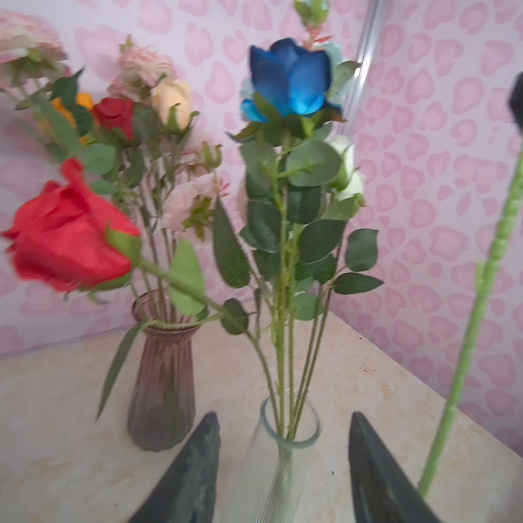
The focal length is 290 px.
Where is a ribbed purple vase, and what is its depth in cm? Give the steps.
Position in the image: (160, 412)
Endpoints: (134, 386), (193, 389)
Apparent span = √((193 − 134)² + (389 − 386)²) = 59 px
Actual span ≈ 8.3 cm
Depth = focal length × actual span ÷ apparent span = 290 × 8.3 ÷ 59 = 40.8 cm
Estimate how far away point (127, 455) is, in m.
0.43
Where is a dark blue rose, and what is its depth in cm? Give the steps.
Position in the image: (291, 73)
Endpoints: (251, 79), (331, 75)
Apparent span = √((331 − 251)² + (79 − 75)²) = 80 px
Actual span ≈ 5.5 cm
Depth = focal length × actual span ÷ apparent span = 290 × 5.5 ÷ 80 = 19.9 cm
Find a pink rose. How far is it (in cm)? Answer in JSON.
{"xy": [15, 37], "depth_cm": 27.5}
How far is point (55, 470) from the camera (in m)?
0.39
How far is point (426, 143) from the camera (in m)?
0.73
